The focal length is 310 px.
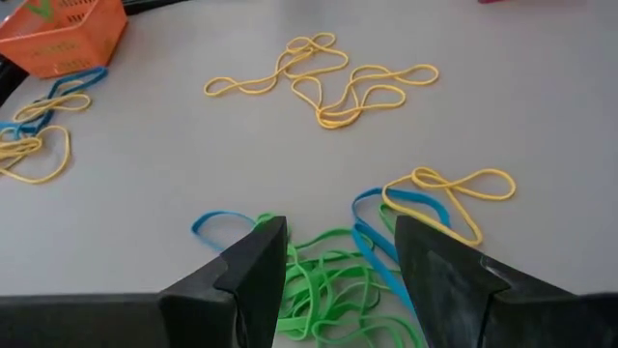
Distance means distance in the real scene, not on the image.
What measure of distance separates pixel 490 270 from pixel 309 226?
158mm

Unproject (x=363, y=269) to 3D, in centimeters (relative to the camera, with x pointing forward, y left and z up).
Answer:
(18.3, -3.0, -5.4)

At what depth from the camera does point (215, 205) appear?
0.789 feet

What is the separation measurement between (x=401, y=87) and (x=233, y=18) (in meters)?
0.27

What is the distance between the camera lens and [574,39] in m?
0.31

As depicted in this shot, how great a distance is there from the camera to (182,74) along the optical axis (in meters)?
0.36

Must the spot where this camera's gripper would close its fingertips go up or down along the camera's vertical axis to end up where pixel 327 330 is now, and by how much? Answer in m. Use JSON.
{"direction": "down", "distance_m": 0.066}

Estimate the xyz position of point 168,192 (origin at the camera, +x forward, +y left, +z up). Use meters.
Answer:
(0.254, 0.117, -0.013)

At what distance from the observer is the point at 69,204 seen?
26.1cm

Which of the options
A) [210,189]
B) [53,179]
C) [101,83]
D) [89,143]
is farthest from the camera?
[101,83]

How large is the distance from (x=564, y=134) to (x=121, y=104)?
1.374 ft

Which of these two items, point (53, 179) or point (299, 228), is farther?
point (53, 179)

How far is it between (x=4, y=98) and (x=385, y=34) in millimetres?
461

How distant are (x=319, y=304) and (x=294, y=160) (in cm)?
12.0

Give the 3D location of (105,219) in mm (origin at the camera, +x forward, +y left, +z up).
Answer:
(246, 164, -34)

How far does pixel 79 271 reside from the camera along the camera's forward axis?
0.22 meters

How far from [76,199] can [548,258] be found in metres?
0.35

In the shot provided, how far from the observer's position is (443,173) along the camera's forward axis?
0.23m

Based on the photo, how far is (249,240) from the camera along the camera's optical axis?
0.09 metres

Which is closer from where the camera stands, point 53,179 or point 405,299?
point 405,299

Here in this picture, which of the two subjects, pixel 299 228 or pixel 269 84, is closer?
pixel 299 228

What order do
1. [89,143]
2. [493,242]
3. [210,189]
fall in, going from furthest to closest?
[89,143]
[210,189]
[493,242]

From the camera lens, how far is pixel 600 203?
20.2 centimetres

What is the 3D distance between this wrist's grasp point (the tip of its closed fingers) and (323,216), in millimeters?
113

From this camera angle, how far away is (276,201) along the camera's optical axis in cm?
23.5

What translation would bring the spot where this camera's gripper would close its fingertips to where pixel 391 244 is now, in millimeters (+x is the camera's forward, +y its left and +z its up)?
(89, -40, -24)

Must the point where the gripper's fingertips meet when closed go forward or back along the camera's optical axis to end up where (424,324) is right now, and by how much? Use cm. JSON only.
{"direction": "back", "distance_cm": 2.5}
